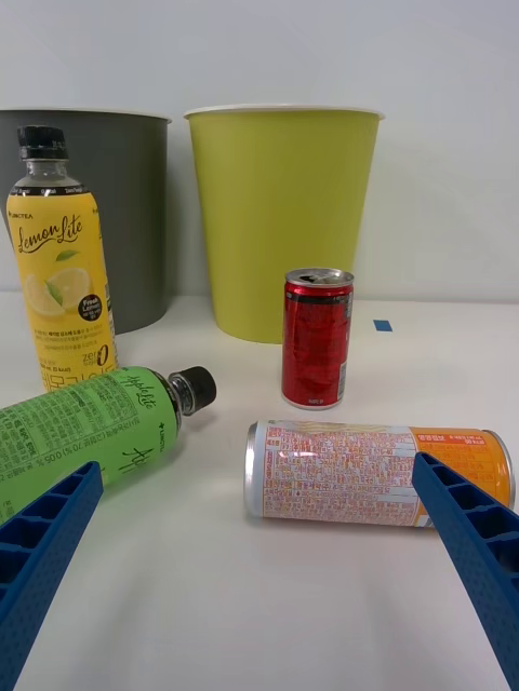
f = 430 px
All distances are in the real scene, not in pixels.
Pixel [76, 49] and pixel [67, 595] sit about 582 millimetres from each other.
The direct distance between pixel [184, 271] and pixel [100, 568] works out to 460 millimetres.
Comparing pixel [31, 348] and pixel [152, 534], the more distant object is pixel [31, 348].
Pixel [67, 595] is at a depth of 195 millimetres.
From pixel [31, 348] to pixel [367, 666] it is 419 millimetres.
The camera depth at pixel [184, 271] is 612 millimetres.
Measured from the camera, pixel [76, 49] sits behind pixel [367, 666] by 337 millimetres.
